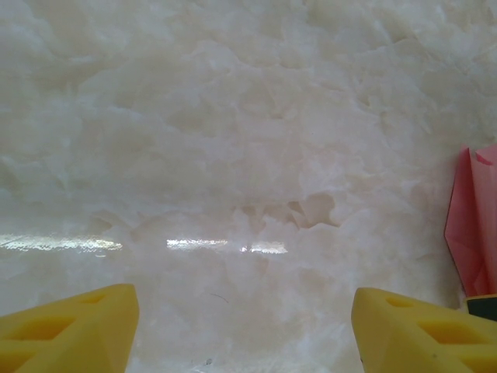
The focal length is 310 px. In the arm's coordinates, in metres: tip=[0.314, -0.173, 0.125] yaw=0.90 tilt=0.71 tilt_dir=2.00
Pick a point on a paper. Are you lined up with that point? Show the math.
Paper: pixel (474, 210)
Where the gripper would land, going straight down: (182, 267)
Error right in the picture ≈ 0.264 m
Error up in the picture ≈ 0.047 m
Picture right, in the arm's axes = (cos(yaw), sin(yaw)) = (cos(0.90), sin(0.90)) = (0.622, 0.783)
Picture up, in the arm's axes = (-sin(yaw), cos(yaw)) = (-0.783, 0.622)
Move = error right · picture right + error up · picture up = 0.264 · (0.622, 0.783) + 0.047 · (-0.783, 0.622) = (0.127, 0.236) m
Target = tip + move = (0.314, -0.173) + (0.127, 0.236) = (0.441, 0.063) m
Length of the move = √(0.127² + 0.236²) = 0.268 m
Lined up (within 0.02 m)? 0.268 ≥ 0.02, so no
